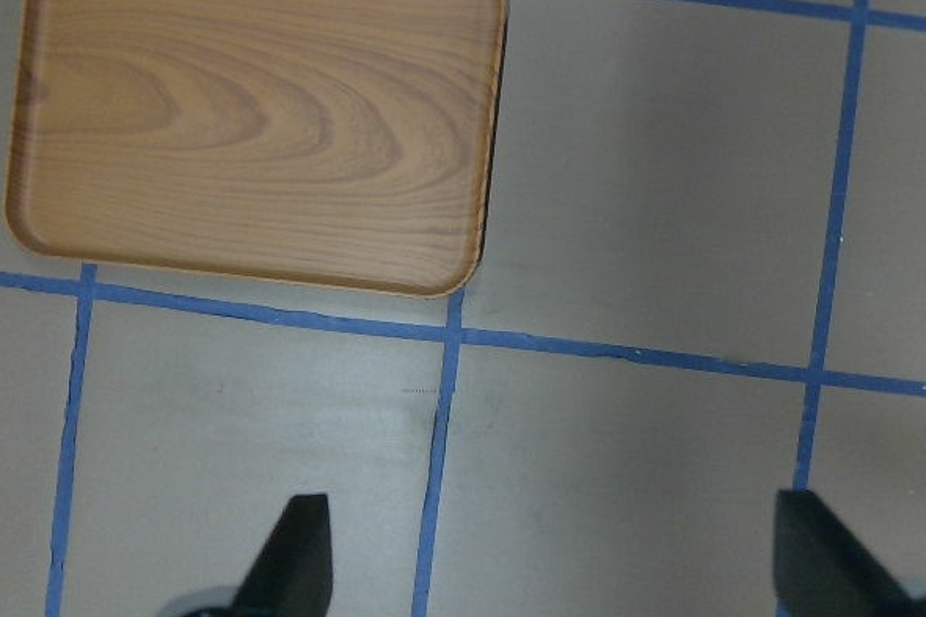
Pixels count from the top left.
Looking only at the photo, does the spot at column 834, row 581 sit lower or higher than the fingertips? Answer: lower
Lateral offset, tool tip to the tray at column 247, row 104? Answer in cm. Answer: 17.2 centimeters left
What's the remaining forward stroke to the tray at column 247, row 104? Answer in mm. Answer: 330 millimeters
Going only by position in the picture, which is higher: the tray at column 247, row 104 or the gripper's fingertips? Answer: the tray at column 247, row 104
